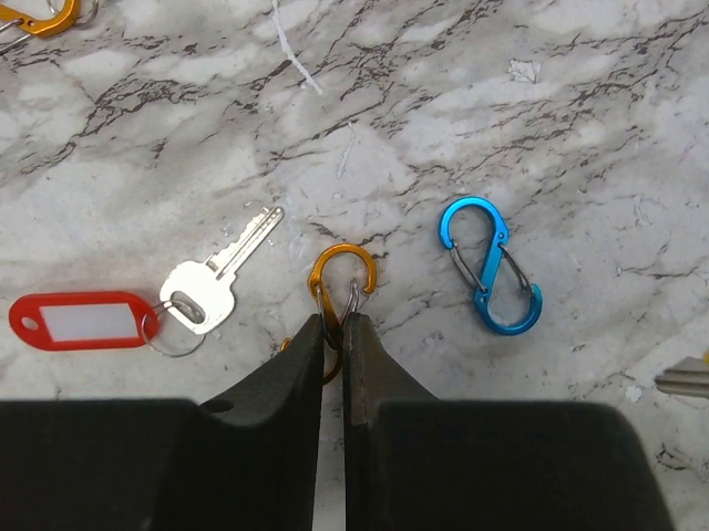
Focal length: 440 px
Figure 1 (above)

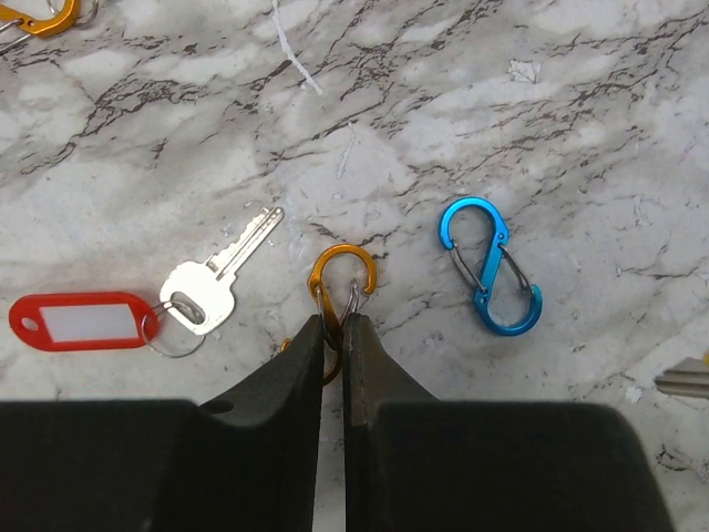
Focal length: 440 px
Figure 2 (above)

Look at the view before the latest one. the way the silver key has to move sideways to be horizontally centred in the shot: right.
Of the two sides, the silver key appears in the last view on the left.
